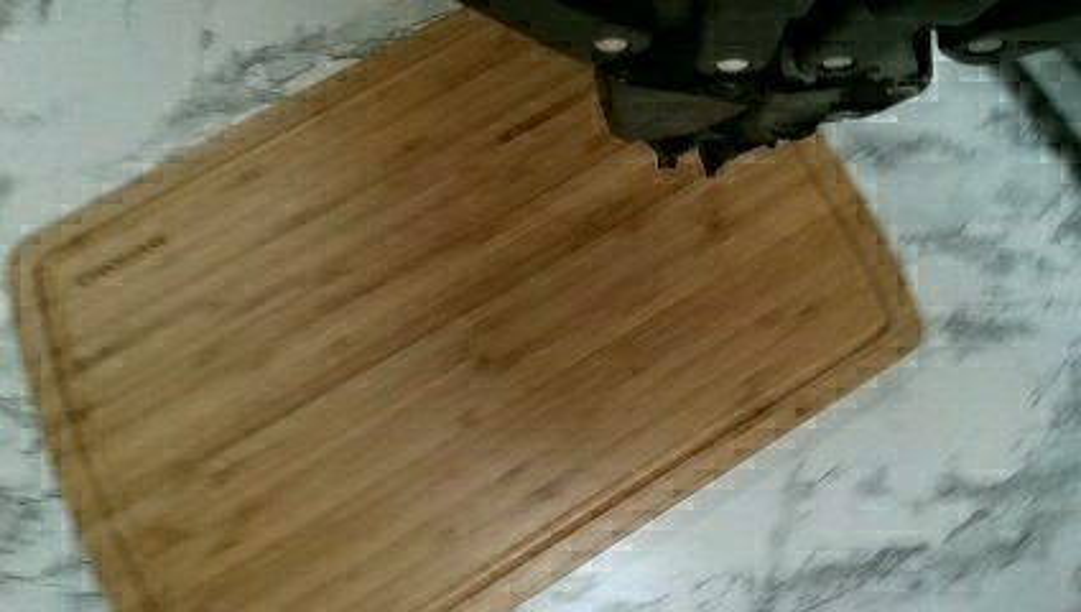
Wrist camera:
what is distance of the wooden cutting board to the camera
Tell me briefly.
The camera is 15.8 inches from the wooden cutting board.
